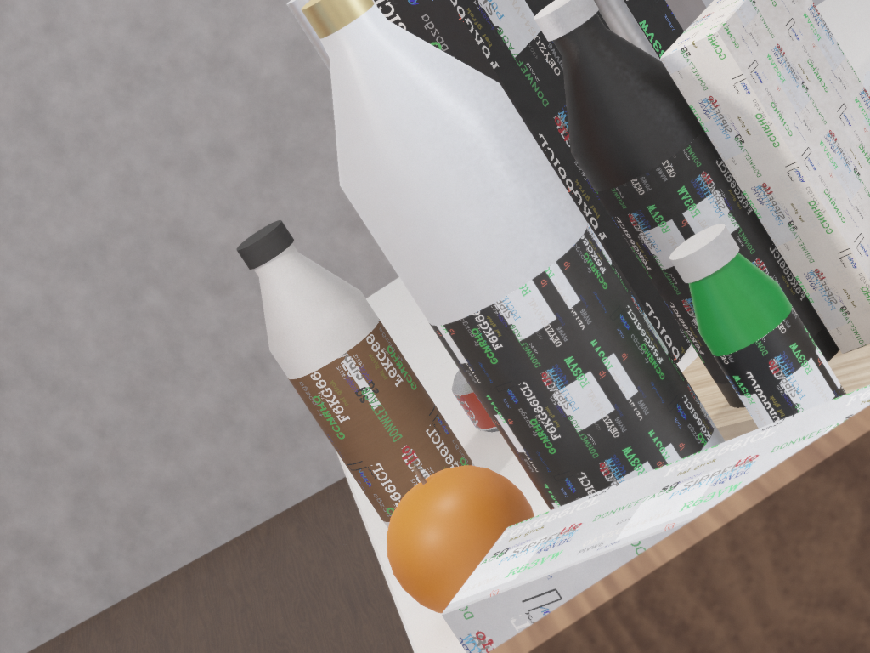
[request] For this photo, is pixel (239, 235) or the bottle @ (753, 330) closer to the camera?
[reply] the bottle @ (753, 330)
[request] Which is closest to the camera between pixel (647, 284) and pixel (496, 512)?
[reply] pixel (496, 512)
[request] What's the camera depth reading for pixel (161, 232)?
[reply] about 17 feet
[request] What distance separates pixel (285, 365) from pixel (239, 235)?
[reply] about 11 feet
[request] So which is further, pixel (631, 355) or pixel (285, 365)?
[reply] pixel (285, 365)
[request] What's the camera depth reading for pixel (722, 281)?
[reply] about 5 feet
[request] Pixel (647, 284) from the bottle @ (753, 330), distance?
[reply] about 1 foot
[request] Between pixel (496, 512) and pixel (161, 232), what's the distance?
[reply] about 12 feet
